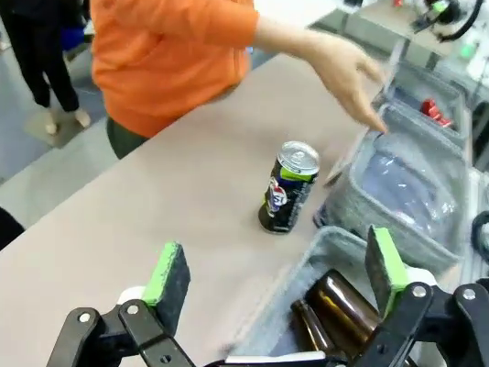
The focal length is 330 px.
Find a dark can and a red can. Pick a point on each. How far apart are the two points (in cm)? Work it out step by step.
Dark can: at (289, 189), depth ≈ 42.3 cm
Red can: at (431, 109), depth ≈ 70.9 cm
Offset across the image ≈ 47.3 cm
Depth offset = 70.9 − 42.3 = 28.6 cm
Distance = √(offset across the image² + depth offset²) = √(47.3² + 28.6²) = 55.3 cm
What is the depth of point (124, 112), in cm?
67.7
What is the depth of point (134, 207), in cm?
48.7
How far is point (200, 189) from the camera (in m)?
0.526
